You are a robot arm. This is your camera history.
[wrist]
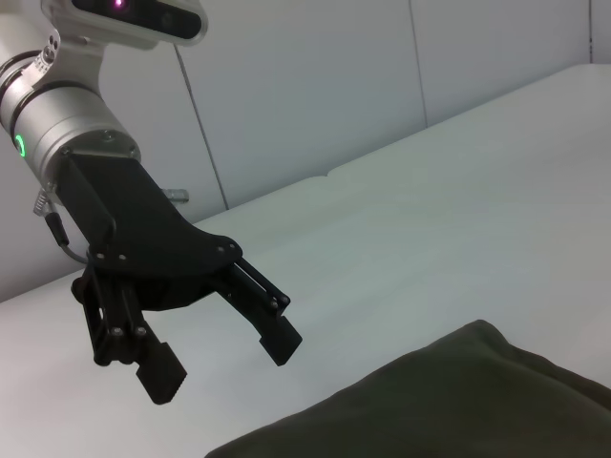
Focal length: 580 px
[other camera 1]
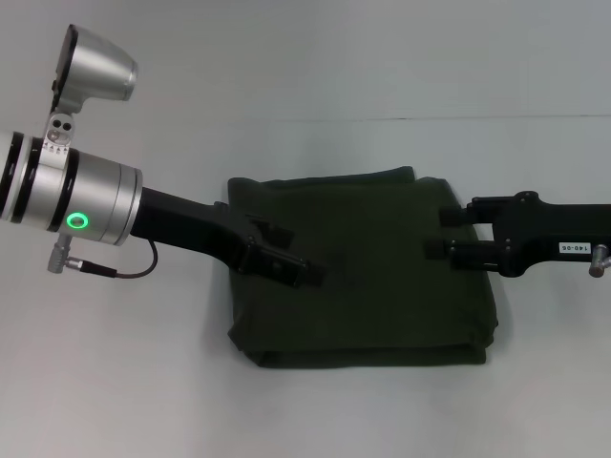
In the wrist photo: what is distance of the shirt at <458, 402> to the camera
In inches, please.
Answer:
15.9
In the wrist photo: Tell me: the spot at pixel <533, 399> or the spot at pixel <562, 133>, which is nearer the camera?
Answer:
spot at pixel <533, 399>
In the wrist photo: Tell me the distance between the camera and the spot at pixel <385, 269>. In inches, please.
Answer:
23.3
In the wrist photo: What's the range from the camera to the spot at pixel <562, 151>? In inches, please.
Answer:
30.0
